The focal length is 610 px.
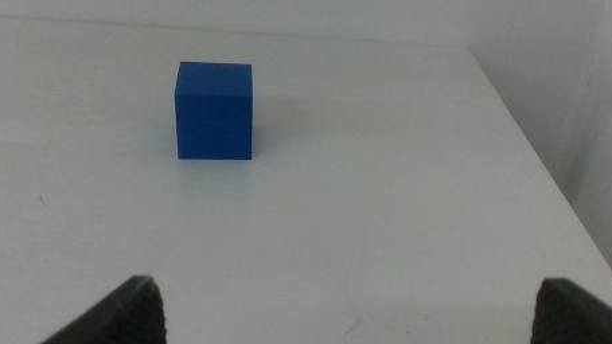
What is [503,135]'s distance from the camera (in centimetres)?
50.2

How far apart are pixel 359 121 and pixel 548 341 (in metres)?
0.398

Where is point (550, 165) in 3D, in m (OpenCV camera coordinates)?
(0.300, -0.008, 0.746)

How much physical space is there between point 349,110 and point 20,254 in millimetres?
281

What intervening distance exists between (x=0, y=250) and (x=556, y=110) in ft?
1.975

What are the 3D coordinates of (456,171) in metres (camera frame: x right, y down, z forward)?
(0.111, -0.001, 0.446)

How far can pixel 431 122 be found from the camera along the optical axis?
1.674 ft

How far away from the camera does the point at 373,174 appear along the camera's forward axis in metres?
0.433

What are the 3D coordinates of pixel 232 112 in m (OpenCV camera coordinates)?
(-0.050, -0.041, 0.412)

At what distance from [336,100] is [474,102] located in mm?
129

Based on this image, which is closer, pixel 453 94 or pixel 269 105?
pixel 269 105

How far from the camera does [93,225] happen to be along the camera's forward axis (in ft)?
1.177

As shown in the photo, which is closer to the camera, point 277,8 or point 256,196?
point 256,196

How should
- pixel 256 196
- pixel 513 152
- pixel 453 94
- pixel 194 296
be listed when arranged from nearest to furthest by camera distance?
pixel 194 296 < pixel 256 196 < pixel 513 152 < pixel 453 94

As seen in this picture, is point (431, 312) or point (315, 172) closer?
point (431, 312)

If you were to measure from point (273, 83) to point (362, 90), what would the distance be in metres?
0.081

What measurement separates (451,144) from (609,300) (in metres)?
0.177

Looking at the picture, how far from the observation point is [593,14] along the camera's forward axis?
0.646 metres

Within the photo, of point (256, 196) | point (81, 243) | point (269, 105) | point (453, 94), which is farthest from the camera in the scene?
point (453, 94)

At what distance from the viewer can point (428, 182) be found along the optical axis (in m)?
0.430

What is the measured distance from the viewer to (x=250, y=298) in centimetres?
31.9

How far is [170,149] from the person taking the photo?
43.8cm

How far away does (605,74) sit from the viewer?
63.3 centimetres
